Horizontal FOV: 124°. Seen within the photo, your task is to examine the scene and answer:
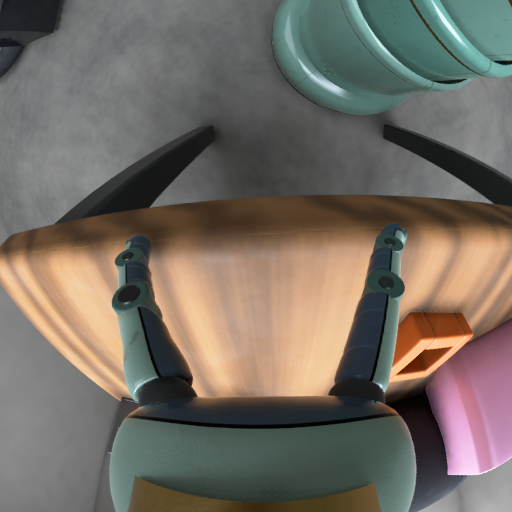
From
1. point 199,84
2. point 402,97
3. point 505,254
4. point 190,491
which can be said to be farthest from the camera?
point 199,84

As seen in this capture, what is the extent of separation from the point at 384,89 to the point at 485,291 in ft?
1.455

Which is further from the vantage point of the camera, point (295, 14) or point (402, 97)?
point (402, 97)

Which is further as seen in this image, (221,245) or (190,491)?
(221,245)

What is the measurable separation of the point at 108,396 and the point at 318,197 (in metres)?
2.831

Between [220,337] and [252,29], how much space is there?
2.857 ft

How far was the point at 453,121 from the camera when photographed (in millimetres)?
625

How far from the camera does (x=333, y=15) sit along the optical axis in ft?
0.754

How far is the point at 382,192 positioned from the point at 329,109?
418 mm

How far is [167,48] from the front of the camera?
21.52 inches

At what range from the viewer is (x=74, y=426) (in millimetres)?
1266

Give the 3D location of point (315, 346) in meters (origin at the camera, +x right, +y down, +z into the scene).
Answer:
(0.038, 0.058, 0.142)

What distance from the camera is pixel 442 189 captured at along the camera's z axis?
2.692ft

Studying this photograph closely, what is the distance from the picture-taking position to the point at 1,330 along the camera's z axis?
0.852m

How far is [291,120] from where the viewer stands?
28.30 inches

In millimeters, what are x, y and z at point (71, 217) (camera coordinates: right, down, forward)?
(-193, -40, 193)

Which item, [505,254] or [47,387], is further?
[47,387]

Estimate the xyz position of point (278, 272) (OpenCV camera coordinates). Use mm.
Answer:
(10, 7, 103)

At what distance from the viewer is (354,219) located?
0.099 metres

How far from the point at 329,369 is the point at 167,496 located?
175 millimetres

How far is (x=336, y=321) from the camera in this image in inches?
4.92

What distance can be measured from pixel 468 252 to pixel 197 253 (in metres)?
0.142

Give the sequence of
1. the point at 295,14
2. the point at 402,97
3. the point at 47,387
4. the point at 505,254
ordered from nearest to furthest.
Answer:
1. the point at 505,254
2. the point at 295,14
3. the point at 402,97
4. the point at 47,387
